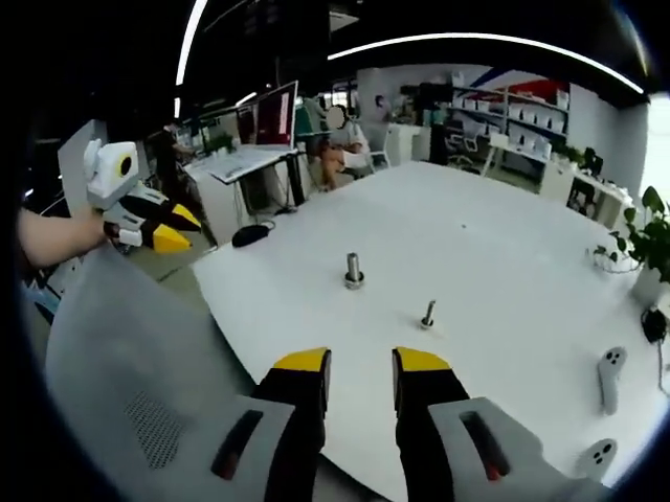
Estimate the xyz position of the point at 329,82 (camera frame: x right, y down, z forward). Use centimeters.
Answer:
(-57.3, -443.5, 453.7)

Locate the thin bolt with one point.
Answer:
[428,313]

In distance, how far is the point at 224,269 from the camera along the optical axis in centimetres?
46.6

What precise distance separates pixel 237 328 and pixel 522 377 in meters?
0.463

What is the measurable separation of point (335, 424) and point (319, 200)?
66.4 centimetres

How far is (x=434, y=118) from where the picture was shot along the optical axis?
3.327 metres

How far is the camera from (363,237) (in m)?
0.529

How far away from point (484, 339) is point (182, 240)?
1.387ft

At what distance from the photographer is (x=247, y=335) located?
319 millimetres

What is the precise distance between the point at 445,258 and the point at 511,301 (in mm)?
170

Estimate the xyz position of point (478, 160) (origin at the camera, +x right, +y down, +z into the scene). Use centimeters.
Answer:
(279.5, -199.6, 398.4)

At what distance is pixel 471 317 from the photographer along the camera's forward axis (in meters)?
0.316

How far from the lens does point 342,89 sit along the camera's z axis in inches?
190.97

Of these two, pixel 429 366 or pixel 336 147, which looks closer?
pixel 429 366

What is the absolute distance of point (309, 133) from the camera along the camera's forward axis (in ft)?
5.683

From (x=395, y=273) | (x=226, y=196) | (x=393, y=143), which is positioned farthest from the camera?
(x=393, y=143)

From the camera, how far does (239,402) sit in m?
0.052

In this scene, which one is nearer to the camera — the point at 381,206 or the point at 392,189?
the point at 381,206

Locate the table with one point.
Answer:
(504, 230)

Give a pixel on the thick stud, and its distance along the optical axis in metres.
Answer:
[355,271], 0.379 metres

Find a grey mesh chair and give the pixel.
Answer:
(136,366)
